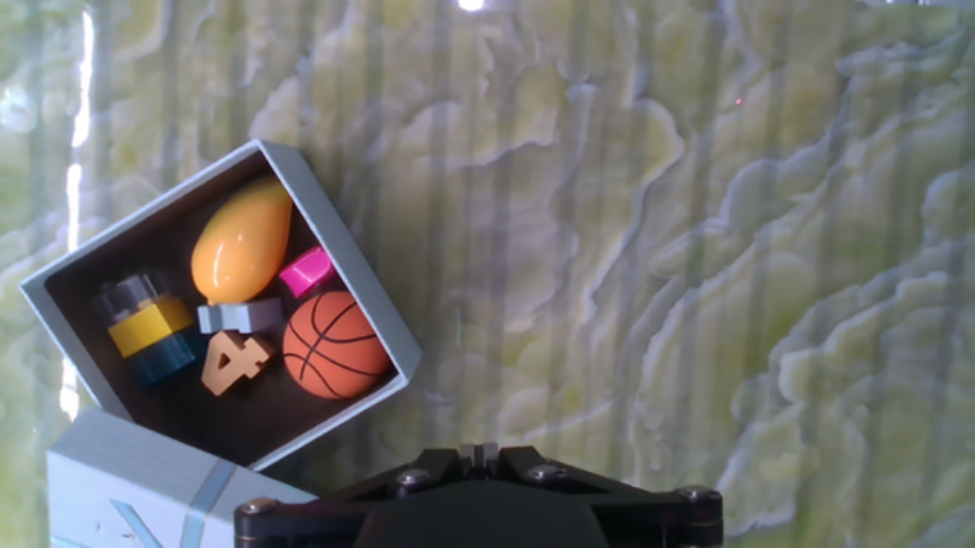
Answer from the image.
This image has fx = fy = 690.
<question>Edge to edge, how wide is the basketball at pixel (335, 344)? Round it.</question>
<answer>Roughly 5 centimeters</answer>
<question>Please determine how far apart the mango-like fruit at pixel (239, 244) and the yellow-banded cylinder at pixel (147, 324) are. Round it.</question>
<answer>Roughly 7 centimeters</answer>
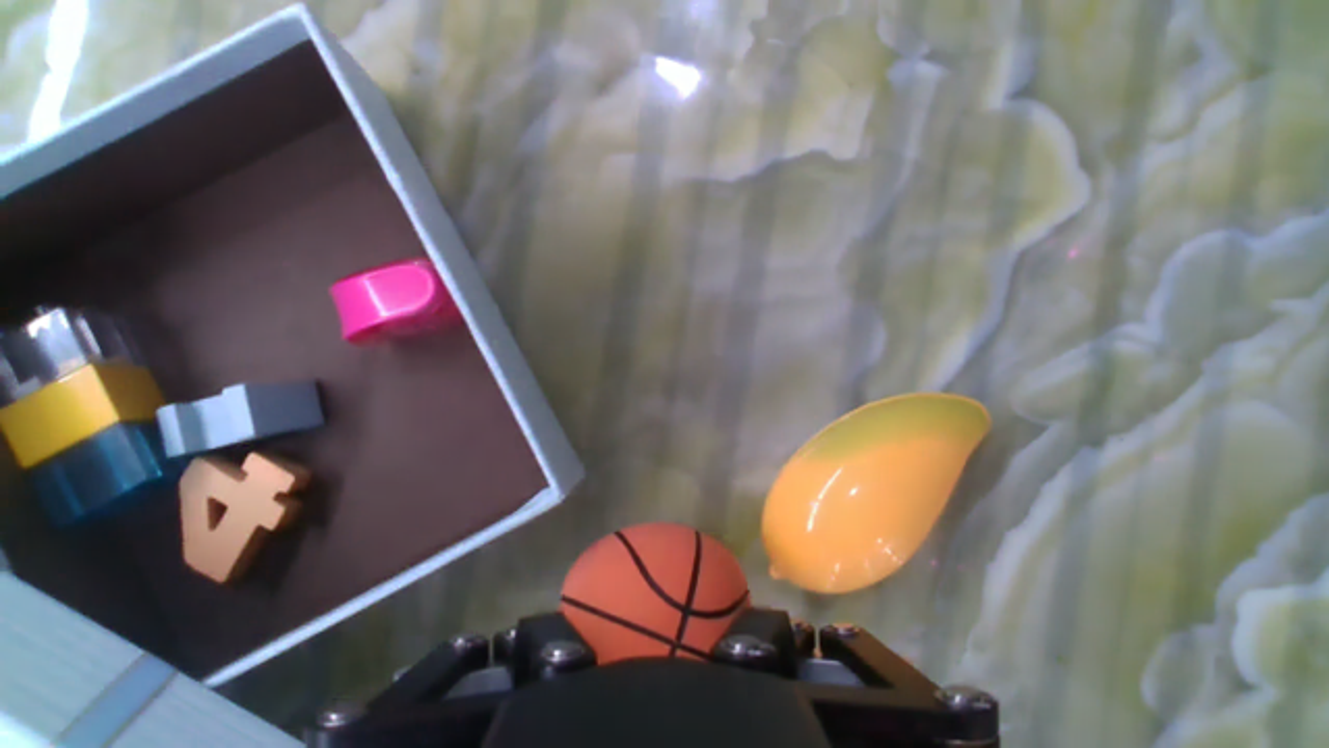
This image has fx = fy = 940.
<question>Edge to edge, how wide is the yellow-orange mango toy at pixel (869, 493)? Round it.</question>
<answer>Roughly 5 centimeters</answer>
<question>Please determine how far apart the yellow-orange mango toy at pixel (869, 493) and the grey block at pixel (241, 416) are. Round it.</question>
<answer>Roughly 19 centimeters</answer>
